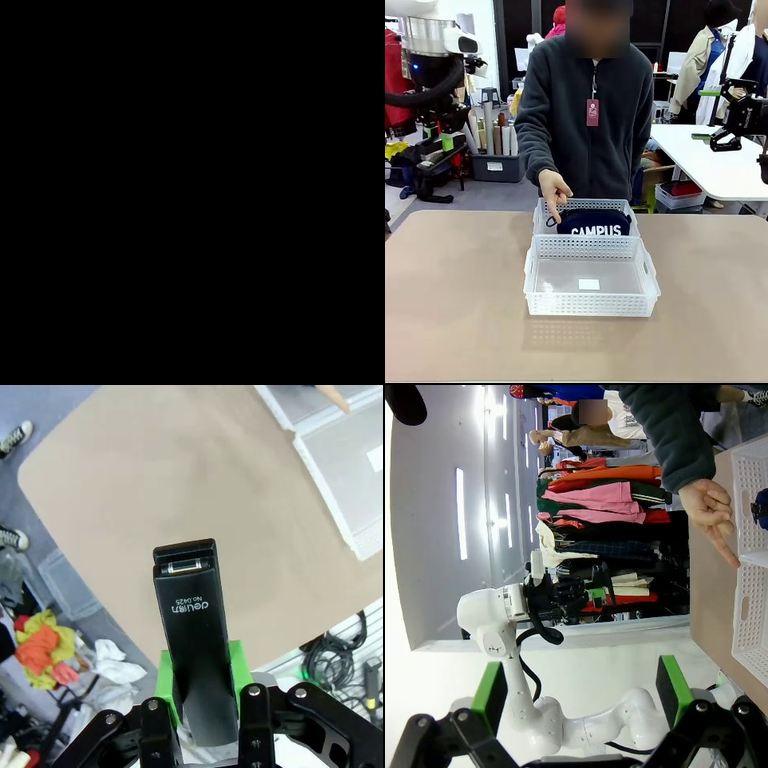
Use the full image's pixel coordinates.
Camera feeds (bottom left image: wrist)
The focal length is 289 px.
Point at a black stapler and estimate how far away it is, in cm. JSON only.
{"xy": [191, 624], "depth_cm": 12.8}
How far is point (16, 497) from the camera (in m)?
1.223
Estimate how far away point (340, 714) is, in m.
0.087
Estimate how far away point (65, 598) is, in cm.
145.9
